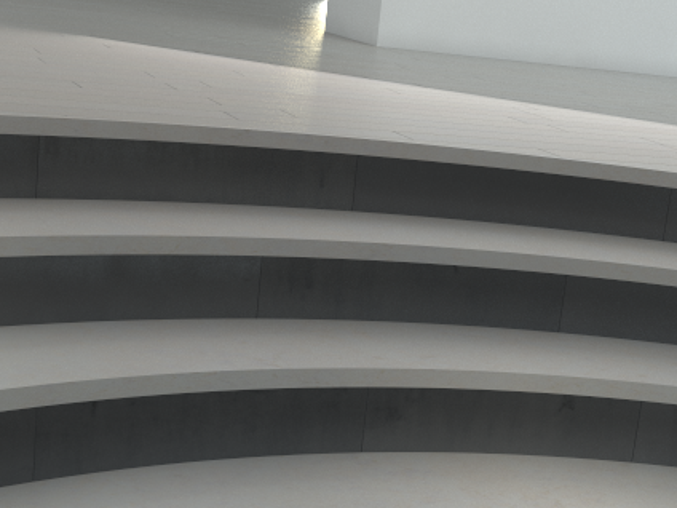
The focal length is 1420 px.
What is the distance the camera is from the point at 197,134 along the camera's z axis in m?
3.23

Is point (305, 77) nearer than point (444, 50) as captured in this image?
Yes

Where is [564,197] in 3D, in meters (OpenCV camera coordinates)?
(0.55, -0.14, 3.44)

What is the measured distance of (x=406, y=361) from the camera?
2.80m

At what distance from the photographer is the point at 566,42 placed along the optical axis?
7.01 m

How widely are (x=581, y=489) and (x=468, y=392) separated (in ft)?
0.98

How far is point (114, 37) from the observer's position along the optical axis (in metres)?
5.30

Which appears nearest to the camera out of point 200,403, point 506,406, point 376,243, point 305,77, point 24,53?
point 200,403

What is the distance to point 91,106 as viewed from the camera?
11.0 ft

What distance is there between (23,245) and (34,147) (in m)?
0.40

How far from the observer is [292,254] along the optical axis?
3001mm

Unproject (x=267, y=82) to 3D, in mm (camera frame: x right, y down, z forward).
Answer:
(-209, -516, 4383)

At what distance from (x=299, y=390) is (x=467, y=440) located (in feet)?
1.21

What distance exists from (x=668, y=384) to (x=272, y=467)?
825 millimetres

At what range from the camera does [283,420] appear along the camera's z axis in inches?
106

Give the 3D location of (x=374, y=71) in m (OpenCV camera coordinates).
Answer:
(0.14, -0.67, 5.28)

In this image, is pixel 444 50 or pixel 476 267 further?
pixel 444 50

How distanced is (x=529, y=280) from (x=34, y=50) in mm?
2004

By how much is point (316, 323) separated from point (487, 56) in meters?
4.09

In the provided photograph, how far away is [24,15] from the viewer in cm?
582

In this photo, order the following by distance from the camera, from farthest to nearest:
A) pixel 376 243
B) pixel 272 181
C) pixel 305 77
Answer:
pixel 305 77, pixel 272 181, pixel 376 243

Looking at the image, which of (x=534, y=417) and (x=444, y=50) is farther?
(x=444, y=50)

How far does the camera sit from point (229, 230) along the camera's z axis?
3.00m
